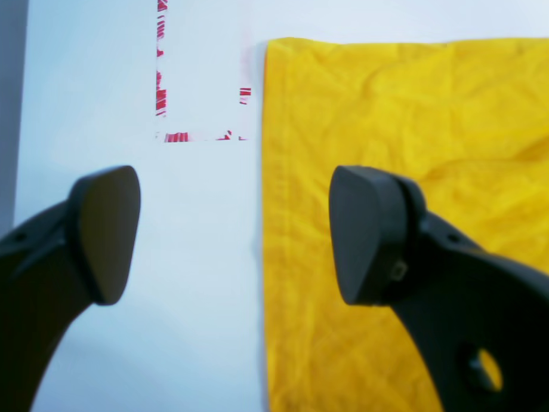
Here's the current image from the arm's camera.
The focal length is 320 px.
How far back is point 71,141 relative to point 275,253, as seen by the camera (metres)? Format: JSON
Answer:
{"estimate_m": 0.043}
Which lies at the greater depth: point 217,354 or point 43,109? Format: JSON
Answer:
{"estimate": "point 43,109"}
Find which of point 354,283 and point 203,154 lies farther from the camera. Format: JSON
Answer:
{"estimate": "point 203,154"}
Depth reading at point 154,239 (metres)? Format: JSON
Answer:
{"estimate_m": 0.272}
